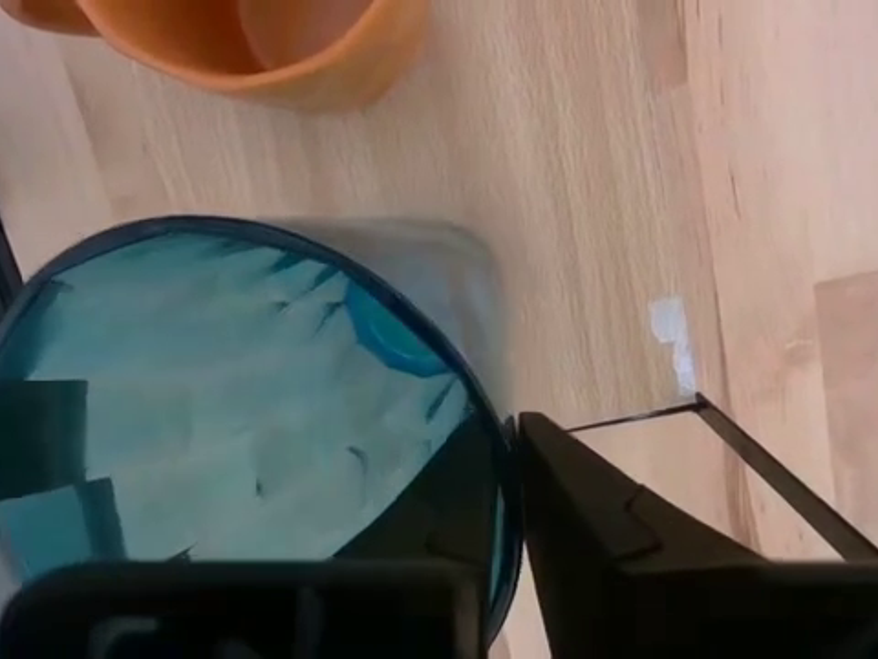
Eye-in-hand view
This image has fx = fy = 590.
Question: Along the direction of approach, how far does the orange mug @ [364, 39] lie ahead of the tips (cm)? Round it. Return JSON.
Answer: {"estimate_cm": 6}

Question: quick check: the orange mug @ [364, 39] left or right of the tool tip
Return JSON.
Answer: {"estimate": "left"}

